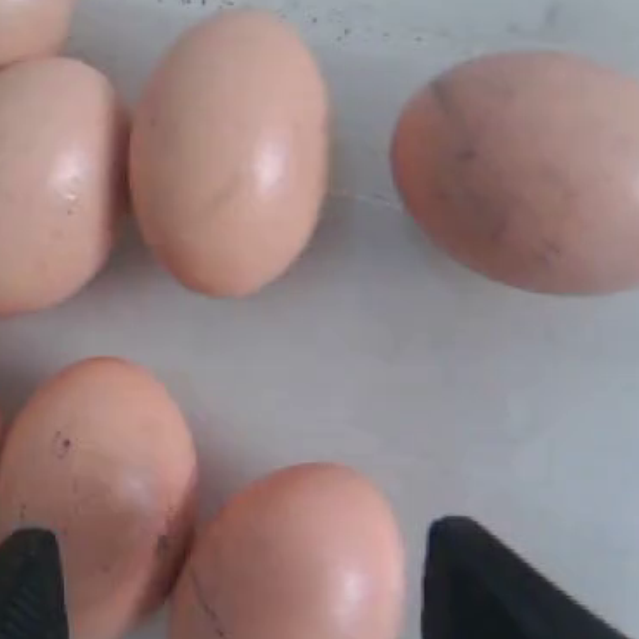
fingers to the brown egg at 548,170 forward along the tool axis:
4.8 cm
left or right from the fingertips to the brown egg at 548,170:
right
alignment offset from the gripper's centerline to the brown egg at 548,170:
right by 5.3 cm, up by 5.1 cm
